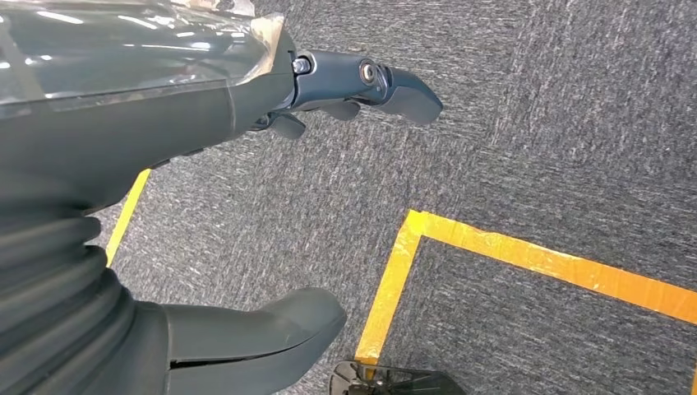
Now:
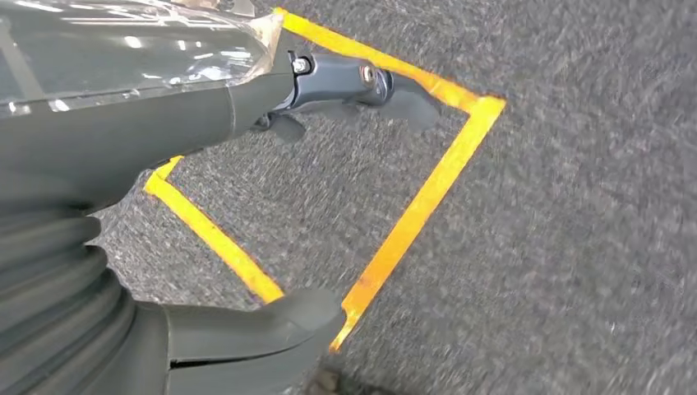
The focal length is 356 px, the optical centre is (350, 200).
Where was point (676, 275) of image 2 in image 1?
out of view
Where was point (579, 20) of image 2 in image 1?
out of view
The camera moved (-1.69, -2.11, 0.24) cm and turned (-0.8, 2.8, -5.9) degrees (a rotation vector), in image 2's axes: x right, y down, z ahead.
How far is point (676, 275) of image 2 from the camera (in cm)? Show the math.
Match in image 1: out of view, so can't triangulate
Depth by eye ~ 43.0 cm
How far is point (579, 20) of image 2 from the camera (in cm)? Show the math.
Match in image 1: out of view, so can't triangulate
Depth by eye ~ 54.1 cm
